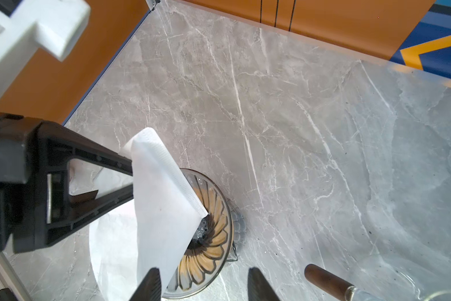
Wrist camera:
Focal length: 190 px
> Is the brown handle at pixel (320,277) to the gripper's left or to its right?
Right.
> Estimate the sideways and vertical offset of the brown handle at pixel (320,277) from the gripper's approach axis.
Right: 140 mm; down: 132 mm.
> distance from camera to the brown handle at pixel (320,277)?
Around 237 mm.
